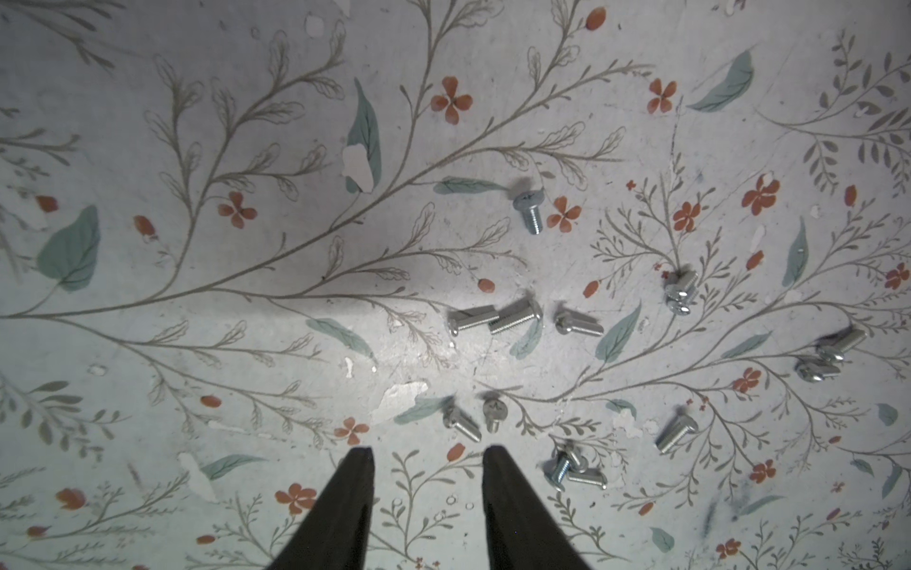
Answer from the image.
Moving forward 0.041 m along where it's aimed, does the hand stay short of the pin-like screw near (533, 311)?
Yes.

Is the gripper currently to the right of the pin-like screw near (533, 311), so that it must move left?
No.

